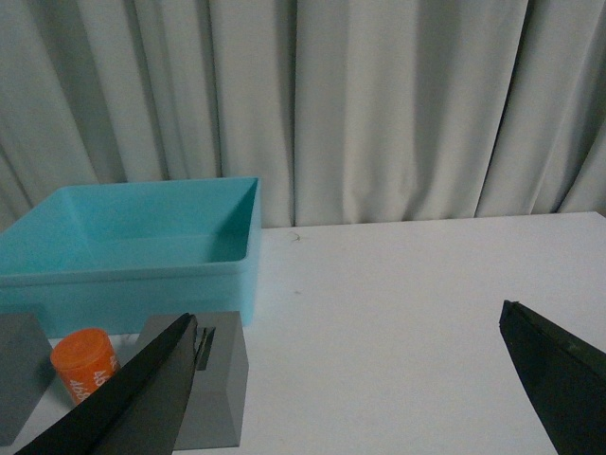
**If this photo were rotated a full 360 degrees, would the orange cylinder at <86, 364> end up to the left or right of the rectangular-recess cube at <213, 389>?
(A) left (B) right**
(A)

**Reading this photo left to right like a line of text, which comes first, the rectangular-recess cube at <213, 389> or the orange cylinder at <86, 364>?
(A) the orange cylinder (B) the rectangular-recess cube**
(A)

